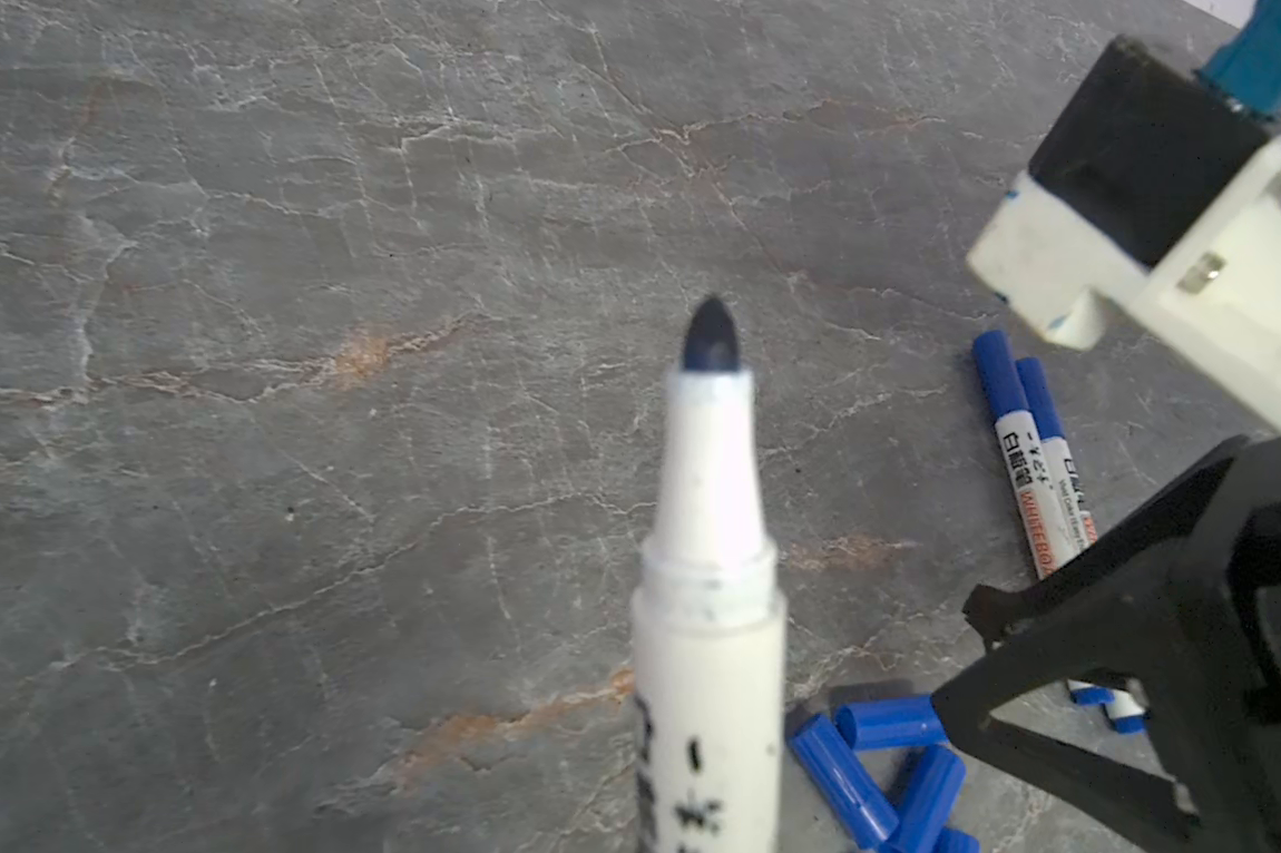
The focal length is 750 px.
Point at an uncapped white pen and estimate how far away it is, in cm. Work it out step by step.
Pixel: (704, 647)
Endpoints: (642, 735), (783, 735)
Apparent span = 783 - 642 = 141 px
True span: about 1.2 cm
Depth = focal length * true span / apparent span = 750 * 1.2 / 141 = 6.4 cm
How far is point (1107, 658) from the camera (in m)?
0.147
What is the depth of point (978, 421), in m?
0.296
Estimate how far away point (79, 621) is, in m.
0.164
